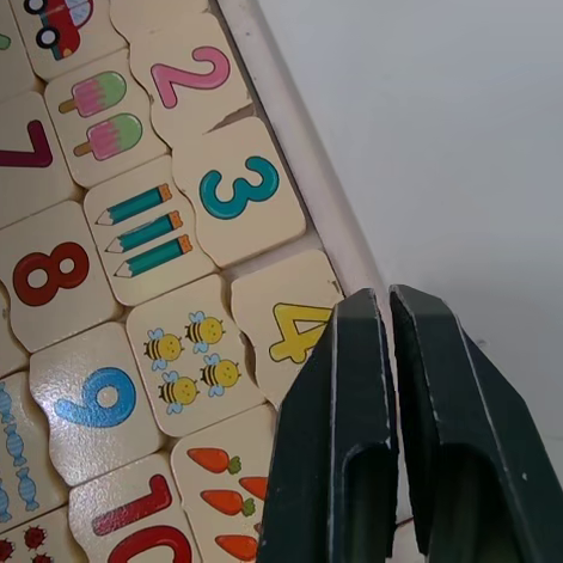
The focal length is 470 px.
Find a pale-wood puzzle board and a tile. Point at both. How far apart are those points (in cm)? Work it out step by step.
Pale-wood puzzle board: pixel (126, 189), depth: about 13.1 cm
Tile: pixel (141, 221), depth: about 12.9 cm
Difference in the image plane: about 1.0 cm
Depth difference = 13.1 - 12.9 = 0.2 cm
Total distance = sqrt(difference in the image plane^2 + depth difference^2) = sqrt(1.0^2 + 0.2^2) = 1.0 cm
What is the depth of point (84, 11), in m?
0.139
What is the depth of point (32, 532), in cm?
11.9
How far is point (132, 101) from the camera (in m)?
0.134
